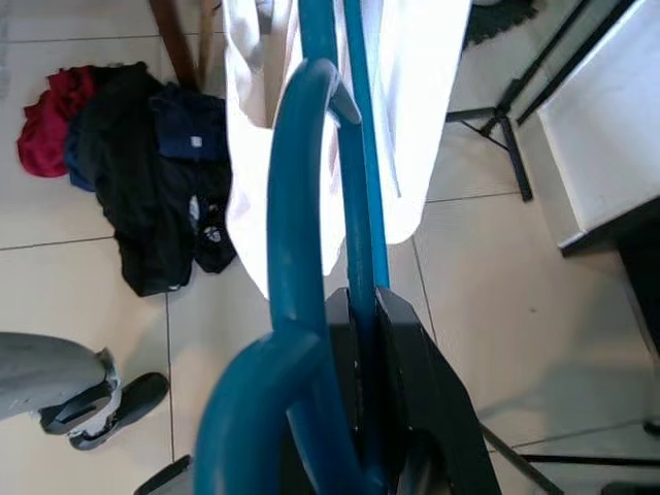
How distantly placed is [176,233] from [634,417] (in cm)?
101.0

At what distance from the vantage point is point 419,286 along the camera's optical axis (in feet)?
3.030

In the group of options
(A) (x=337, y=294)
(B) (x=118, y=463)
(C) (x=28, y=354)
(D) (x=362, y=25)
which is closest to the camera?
(A) (x=337, y=294)

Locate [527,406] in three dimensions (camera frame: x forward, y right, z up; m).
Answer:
(0.853, 0.409, -0.343)

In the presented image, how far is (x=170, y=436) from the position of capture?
2.593ft

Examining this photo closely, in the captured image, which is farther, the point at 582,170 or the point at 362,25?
the point at 582,170

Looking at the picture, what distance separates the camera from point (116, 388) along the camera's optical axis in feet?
1.736

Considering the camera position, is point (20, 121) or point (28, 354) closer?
point (28, 354)

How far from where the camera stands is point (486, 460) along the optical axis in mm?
60

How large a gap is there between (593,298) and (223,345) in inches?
32.38

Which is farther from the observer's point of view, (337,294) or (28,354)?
(28,354)

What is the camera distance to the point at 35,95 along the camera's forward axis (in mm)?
1016

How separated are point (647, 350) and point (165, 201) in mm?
1067

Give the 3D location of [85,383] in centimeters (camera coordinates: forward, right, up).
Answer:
(47.7, -28.2, -16.5)

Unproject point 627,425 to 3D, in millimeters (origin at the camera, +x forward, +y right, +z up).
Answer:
(848, 610, -379)

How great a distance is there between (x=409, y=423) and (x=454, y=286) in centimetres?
90.7

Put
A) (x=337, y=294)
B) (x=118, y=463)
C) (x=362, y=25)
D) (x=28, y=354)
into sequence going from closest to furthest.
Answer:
(x=337, y=294) → (x=362, y=25) → (x=28, y=354) → (x=118, y=463)

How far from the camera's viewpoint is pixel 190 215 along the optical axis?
2.694ft

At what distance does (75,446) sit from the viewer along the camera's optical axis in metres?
0.755

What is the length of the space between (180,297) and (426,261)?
0.544 m

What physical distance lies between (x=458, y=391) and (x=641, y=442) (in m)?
1.057

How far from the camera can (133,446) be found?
78.1cm

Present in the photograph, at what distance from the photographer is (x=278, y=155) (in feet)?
0.208
